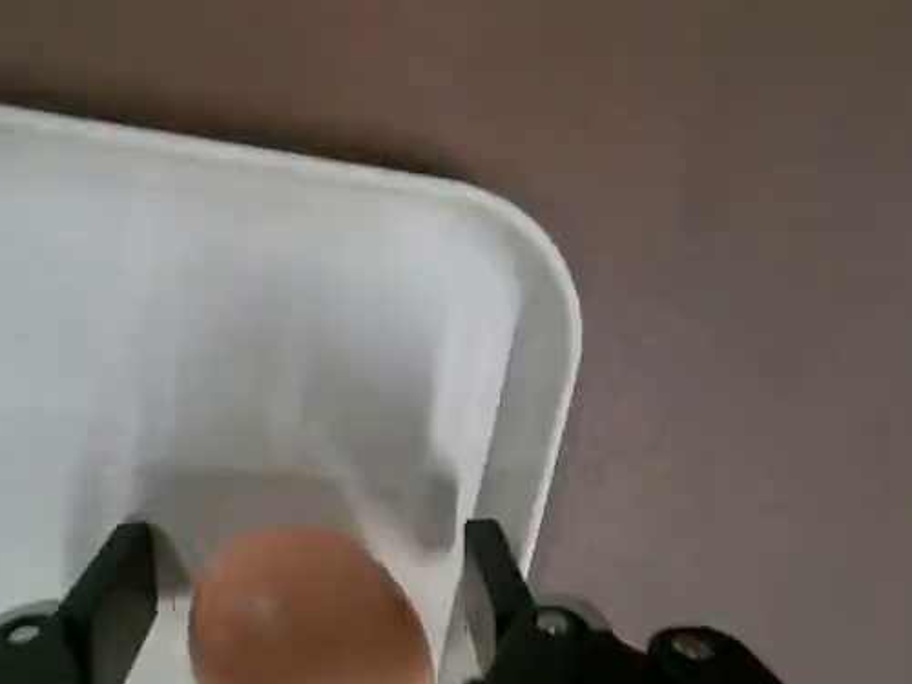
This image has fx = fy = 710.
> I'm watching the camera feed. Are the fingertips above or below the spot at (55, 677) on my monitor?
Above.
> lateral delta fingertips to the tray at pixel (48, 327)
Left by 53 mm.
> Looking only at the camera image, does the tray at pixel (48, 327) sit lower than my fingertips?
No.
